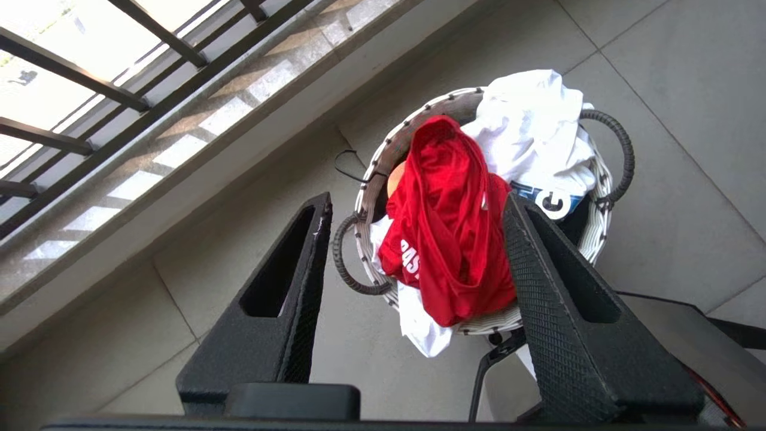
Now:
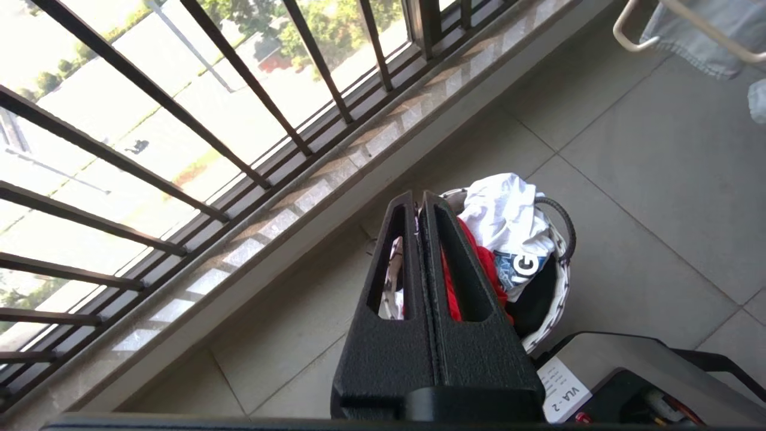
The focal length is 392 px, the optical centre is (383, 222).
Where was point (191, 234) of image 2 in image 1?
[97, 126]
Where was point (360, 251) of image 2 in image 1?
[332, 160]
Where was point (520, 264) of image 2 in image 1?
[544, 204]
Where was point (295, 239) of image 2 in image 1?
[247, 139]
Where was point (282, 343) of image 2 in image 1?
[237, 262]
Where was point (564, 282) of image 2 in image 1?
[599, 232]
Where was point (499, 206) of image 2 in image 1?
[528, 118]
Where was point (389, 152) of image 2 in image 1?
[377, 27]
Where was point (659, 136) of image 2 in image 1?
[742, 37]
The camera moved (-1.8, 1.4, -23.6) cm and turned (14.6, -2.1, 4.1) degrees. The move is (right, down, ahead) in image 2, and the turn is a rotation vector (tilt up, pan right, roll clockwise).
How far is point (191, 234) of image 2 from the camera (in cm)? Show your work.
Match in image 1: (97, 126)
Lens distortion: small
Corrected for the turn = (97, 126) rotated by (-14.6, 2.1, -4.1) degrees = (122, 248)
Disparity in x = 122 - 191 = -69 px
Pixels from centre = 122 - 383 = -261 px
Depth = (focal length · move right - pixels from centre · move ahead) / disparity = (392 · (-1.8) - (-261) · (-23.6)) / (-69) = (-705.6 - 6159.6) / (-69) = -6865.2 / (-69) = 99.5 cm
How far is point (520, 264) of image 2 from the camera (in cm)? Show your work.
Match in image 1: (544, 204)
Lens distortion: small
Corrected for the turn = (544, 204) rotated by (-14.6, 2.1, -4.1) degrees = (566, 293)
Disparity in x = 566 - 520 = 46 px
Pixels from centre = 566 - 383 = 183 px
Depth = (focal length · move right - pixels from centre · move ahead) / disparity = (392 · (-1.8) - 183 · (-23.6)) / 46 = (-705.6 - (-4318.8)) / 46 = 3613.2 / 46 = 78.5 cm
